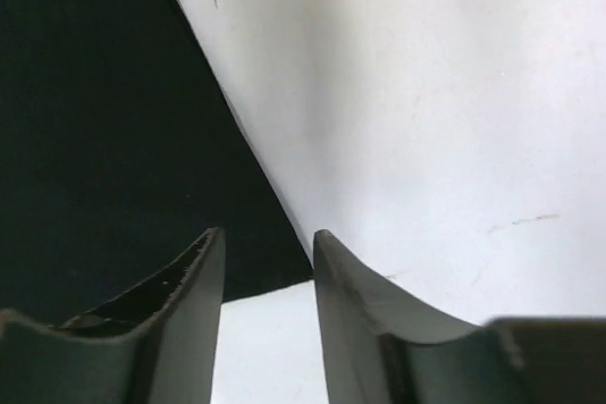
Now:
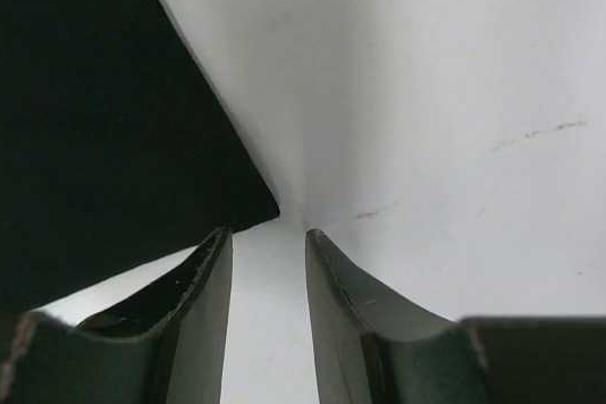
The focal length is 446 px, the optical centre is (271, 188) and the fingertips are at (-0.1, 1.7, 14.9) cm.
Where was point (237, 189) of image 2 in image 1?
[281, 254]
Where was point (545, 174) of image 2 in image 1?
[527, 252]
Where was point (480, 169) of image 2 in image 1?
[477, 247]
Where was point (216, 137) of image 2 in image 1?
[266, 213]
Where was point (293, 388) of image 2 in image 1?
out of view
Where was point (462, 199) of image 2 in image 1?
[463, 269]
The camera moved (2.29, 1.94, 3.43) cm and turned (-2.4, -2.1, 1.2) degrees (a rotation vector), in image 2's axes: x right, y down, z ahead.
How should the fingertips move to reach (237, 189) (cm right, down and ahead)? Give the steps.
Match in image 1: (281, 254)
Lens distortion: small
With the camera's turn undone = (281, 254) rotated by (2.4, 2.1, -1.2) degrees = (298, 235)
Shift in x = 298 - 237 = 61 px
Pixels from centre = 298 - 271 = 27 px
Depth = (focal length * move right - pixels from centre * move ahead) / shift = (446 * 2.29 - 27 * 3.43) / 61 = (1021.34 - 92.61) / 61 = 928.73 / 61 = 15.2 cm
Right of the camera = (x - centre x) * depth / focal length = (237 - 271) * 15.2 / 446 = -1.2 cm
Down from the camera = (y - centre y) * depth / focal length = (189 - 188) * 15.2 / 446 = 0.0 cm
Offset = (right, down, depth) - fingertips = (-1.2, 0.0, 15.2) - (-0.1, 1.7, 14.9) = (-1.1, -1.7, 0.3) cm
Between the fingers? maybe
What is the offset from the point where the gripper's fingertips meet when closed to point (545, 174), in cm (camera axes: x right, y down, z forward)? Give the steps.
Match in image 1: (527, 252)
Lens distortion: small
With the camera's turn undone = (527, 252) rotated by (2.4, 2.1, -1.2) degrees = (549, 229)
Shift in y = 229 - 174 = 55 px
Pixels from centre = 229 - 188 = 41 px
Depth = (focal length * move down - pixels from centre * move ahead) / shift = (446 * 1.94 - 41 * 3.43) / 55 = (865.24 - 140.63) / 55 = 724.61 / 55 = 13.2 cm
Right of the camera = (x - centre x) * depth / focal length = (545 - 271) * 13.2 / 446 = 8.1 cm
Down from the camera = (y - centre y) * depth / focal length = (174 - 188) * 13.2 / 446 = -0.4 cm
Offset = (right, down, depth) - fingertips = (8.1, -0.4, 13.2) - (-0.1, 1.7, 14.9) = (8.2, -2.1, -1.7) cm
Between the fingers? no
